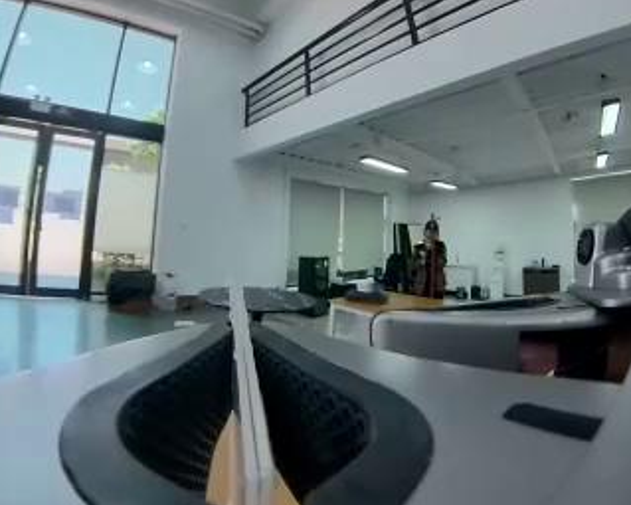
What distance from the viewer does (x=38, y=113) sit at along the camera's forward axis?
251.2 centimetres

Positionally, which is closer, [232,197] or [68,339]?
[68,339]

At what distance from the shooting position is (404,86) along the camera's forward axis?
7.878 ft

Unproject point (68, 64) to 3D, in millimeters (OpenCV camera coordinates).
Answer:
(-3339, -2520, 2649)

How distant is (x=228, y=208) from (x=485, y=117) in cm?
370.6

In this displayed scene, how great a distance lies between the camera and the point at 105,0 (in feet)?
8.509

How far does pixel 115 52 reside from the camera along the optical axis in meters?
3.092

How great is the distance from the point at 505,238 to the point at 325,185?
4056 mm

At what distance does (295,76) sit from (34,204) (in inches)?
155.50

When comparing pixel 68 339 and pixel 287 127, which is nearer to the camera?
pixel 68 339

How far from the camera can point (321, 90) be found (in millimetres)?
3094

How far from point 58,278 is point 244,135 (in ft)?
11.248

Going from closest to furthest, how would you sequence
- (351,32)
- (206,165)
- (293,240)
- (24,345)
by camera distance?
(24,345)
(351,32)
(206,165)
(293,240)

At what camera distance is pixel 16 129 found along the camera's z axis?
2369mm

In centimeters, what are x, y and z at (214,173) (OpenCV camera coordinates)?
(-151.3, -118.3, 425.5)

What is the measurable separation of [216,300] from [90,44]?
13.942ft

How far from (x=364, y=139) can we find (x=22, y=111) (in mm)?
4757

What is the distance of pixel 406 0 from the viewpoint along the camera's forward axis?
2.328 metres

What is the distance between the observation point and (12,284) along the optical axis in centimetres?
262.5

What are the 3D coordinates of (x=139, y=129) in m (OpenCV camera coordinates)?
(-2.496, -1.720, 3.537)

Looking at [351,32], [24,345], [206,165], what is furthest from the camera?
[206,165]

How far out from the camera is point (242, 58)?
4336mm
